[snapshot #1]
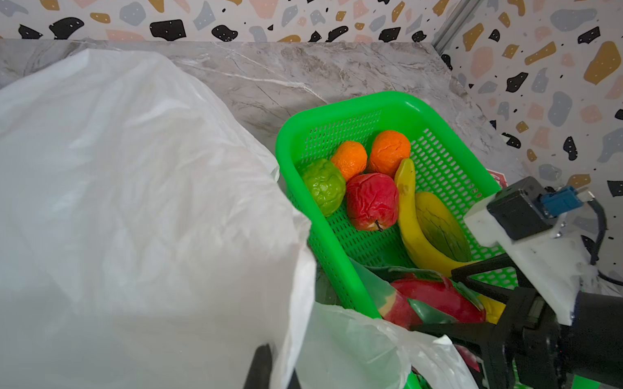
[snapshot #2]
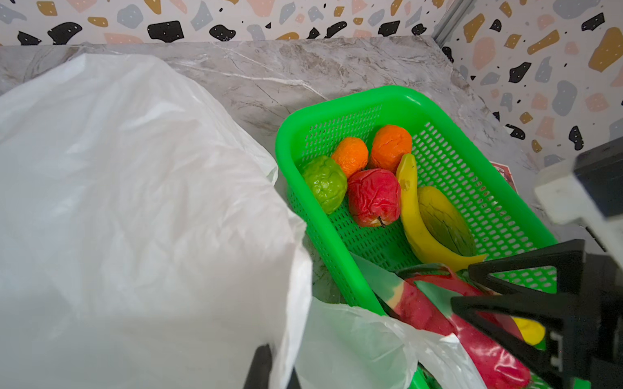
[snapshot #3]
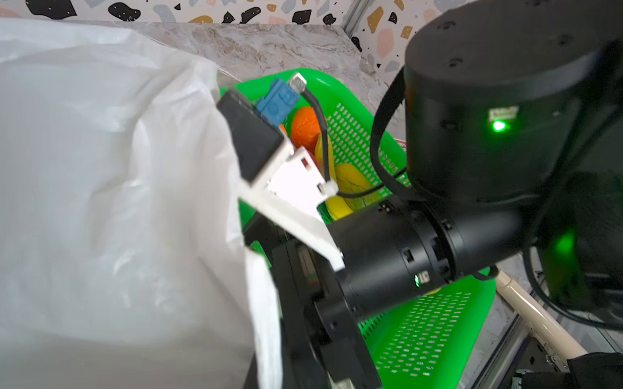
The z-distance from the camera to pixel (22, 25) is 4.0 inches.
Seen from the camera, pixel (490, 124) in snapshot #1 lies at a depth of 26.2 inches.
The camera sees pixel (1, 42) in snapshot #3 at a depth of 3.9 inches.
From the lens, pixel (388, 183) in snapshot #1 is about 14.4 inches away.
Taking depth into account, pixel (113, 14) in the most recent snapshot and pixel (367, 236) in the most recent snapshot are 21.5 inches apart.
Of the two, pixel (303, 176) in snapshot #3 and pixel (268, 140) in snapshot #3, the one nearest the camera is pixel (268, 140) in snapshot #3.
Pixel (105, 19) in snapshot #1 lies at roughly 15.8 inches from the camera.
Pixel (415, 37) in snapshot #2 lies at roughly 28.4 inches from the camera.
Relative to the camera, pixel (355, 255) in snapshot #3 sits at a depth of 5.9 inches.
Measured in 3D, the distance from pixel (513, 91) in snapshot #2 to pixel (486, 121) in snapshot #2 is 4.7 inches.
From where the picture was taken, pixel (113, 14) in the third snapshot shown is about 17.0 inches away.
